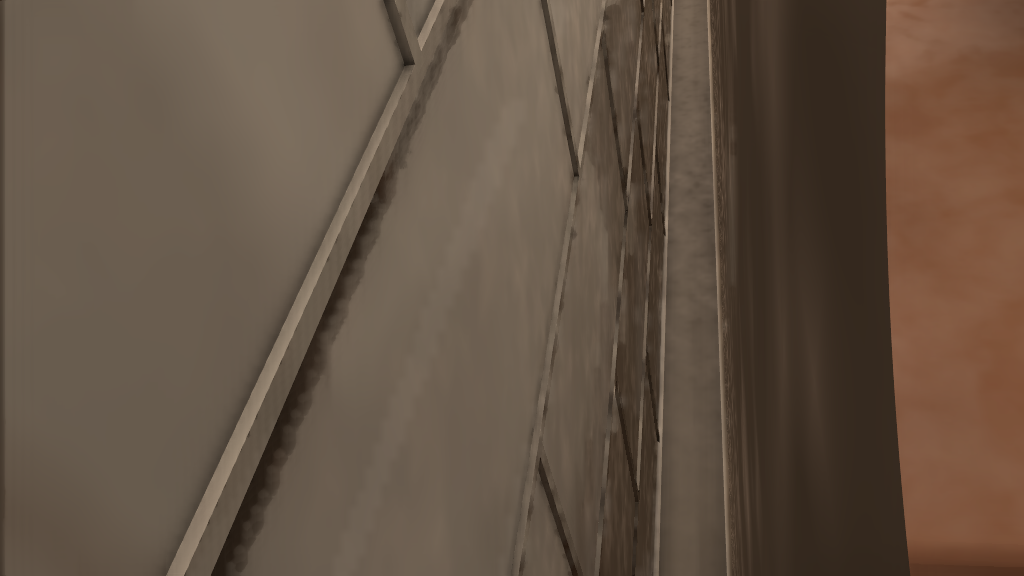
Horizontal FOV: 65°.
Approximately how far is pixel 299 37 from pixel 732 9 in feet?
0.61

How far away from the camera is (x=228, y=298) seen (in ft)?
0.76

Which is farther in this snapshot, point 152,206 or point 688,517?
point 688,517

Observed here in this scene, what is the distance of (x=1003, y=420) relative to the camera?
0.47 meters

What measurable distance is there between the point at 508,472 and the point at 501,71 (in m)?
0.27

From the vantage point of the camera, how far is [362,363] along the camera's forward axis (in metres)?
0.31

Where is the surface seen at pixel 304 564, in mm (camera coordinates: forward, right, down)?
(266, -69, 92)

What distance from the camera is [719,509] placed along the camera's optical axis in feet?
5.00

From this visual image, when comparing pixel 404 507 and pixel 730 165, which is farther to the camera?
pixel 404 507

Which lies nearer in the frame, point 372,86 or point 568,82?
point 372,86

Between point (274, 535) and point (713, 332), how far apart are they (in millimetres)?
1674

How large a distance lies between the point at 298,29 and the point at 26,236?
13.8 centimetres

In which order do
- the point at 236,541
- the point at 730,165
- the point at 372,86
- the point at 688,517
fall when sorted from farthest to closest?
the point at 688,517, the point at 372,86, the point at 236,541, the point at 730,165

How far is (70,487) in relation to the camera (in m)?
0.17

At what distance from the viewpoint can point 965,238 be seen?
1.895 ft

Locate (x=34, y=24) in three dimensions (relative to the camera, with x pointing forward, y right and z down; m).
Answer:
(0.167, -0.100, -0.055)

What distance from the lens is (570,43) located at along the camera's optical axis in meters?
0.81

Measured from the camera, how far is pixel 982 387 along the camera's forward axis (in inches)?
19.28

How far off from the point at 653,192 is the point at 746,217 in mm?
1674

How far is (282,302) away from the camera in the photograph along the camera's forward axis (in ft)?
0.85

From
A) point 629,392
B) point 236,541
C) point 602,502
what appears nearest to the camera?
point 236,541

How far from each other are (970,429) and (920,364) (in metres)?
0.05

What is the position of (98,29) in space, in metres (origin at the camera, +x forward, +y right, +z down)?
(0.185, -0.095, -0.060)
